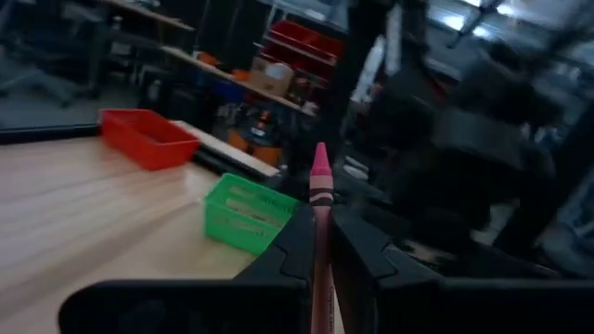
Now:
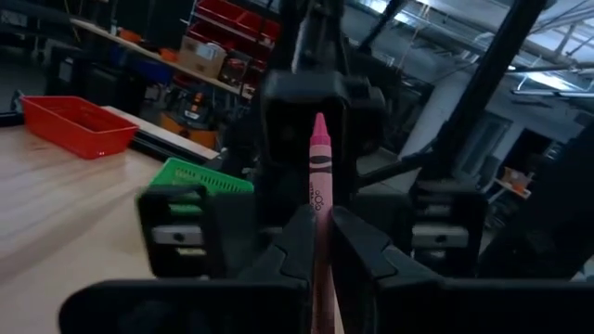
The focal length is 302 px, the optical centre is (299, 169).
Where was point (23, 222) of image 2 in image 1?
[80, 231]
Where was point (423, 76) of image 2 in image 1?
hidden
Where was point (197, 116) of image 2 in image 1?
[262, 133]
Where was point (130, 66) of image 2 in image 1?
[206, 86]
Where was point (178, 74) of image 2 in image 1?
[248, 93]
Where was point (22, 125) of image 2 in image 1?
[100, 136]
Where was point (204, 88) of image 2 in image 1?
[272, 107]
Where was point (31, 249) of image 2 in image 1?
[80, 261]
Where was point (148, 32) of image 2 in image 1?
[225, 55]
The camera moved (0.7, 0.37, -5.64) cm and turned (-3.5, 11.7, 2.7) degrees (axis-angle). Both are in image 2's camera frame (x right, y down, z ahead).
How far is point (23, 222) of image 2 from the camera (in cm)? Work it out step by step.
Same point in image 1: (80, 231)
Lens distortion: small
Corrected for the turn = (80, 231) rotated by (3.5, -11.7, -2.7) degrees = (-24, 236)
Parallax in x = -24 - 23 = -47 px
Pixels from centre = -24 - 299 = -323 px
Depth = (focal length * move right - pixels from centre * move ahead) / parallax = (302 * 0.7 - (-323) * (-5.64)) / (-47) = (211.4 - 1821.72) / (-47) = -1610.32 / (-47) = 34.3 cm
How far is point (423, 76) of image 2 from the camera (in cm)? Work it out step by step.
Same point in image 1: hidden, so can't triangulate
Depth ≈ 407.5 cm
